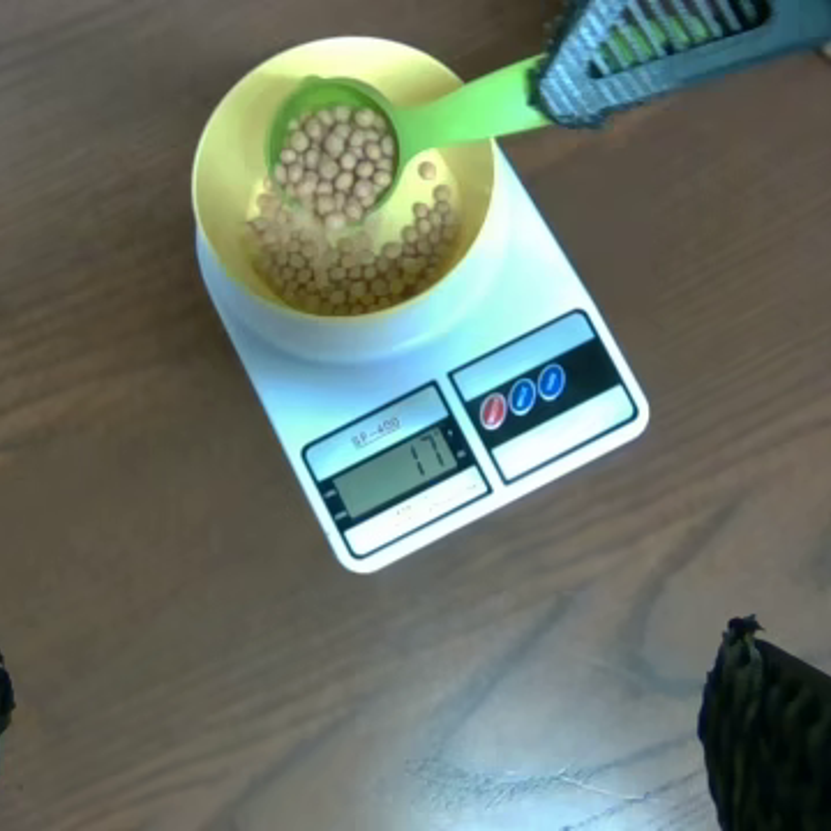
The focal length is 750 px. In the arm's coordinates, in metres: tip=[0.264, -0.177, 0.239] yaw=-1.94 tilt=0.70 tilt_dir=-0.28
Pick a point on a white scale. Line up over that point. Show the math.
White scale: at (425, 435)
Going straight down, the gripper lands at: (401, 621)
Offset right in the picture ~ 0.012 m
Offset up in the picture ~ 0.080 m
Picture right, in the arm's axes = (cos(yaw), sin(yaw)) = (cos(-1.94), sin(-1.94)) = (-0.361, -0.933)
Picture up, in the arm's axes = (-sin(yaw), cos(yaw)) = (0.933, -0.361)
Move = offset right * picture right + offset up * picture up = 0.012 * (-0.361, -0.933) + 0.080 * (0.933, -0.361) = (0.070, -0.040) m
Target = tip + move = (0.264, -0.177) + (0.070, -0.040) = (0.334, -0.217) m
Length of the move = sqrt(0.070**2 + (-0.040)**2) = 0.081 m
Already lined up (within 0.02 m)? 0.081 >= 0.02, so no
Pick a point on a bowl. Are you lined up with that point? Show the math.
Bowl: at (368, 335)
Going straight down, the gripper lands at: (401, 621)
Offset right in the picture ~ -0.011 m
Offset up in the picture ~ 0.111 m
Picture right, in the arm's axes = (cos(yaw), sin(yaw)) = (cos(-1.94), sin(-1.94)) = (-0.361, -0.933)
Picture up, in the arm's axes = (-sin(yaw), cos(yaw)) = (0.933, -0.361)
Move = offset right * picture right + offset up * picture up = -0.011 * (-0.361, -0.933) + 0.111 * (0.933, -0.361) = (0.108, -0.030) m
Target = tip + move = (0.264, -0.177) + (0.108, -0.030) = (0.372, -0.207) m
Length of the move = sqrt(0.108**2 + (-0.030)**2) = 0.112 m
Lined up (within 0.02 m)? 0.112 >= 0.02, so no
